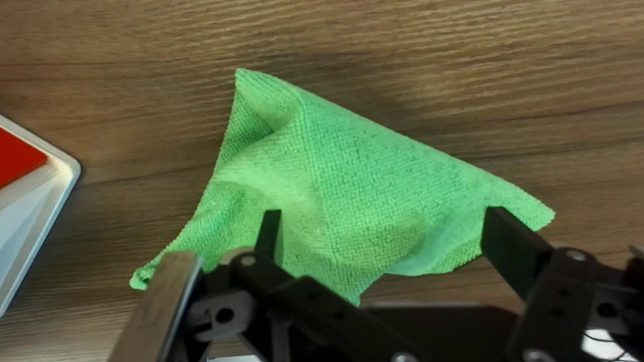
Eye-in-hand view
Query: What's the z-distance of the spot at pixel x=107, y=165 from the camera?
Result: around 22.6 cm
Query: What's the z-distance of the spot at pixel x=488, y=297 from the camera?
Result: around 26.4 cm
Query: What's the z-distance of the spot at pixel x=503, y=115 from the camera?
Result: around 20.7 cm
